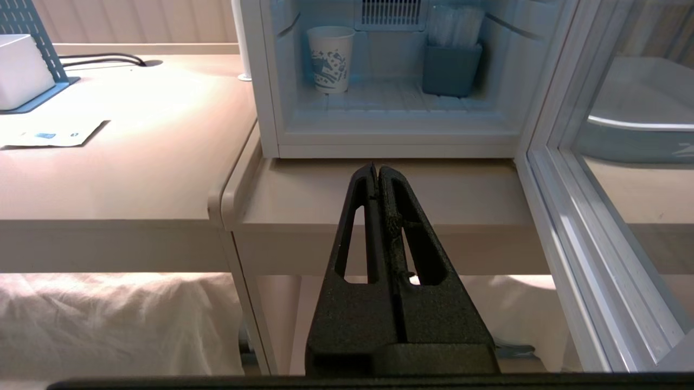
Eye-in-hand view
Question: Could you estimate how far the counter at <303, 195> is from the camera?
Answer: 444 mm

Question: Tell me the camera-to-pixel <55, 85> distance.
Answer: 739 mm

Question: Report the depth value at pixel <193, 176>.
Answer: 472 mm

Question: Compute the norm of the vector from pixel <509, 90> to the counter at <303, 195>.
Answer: 312 mm

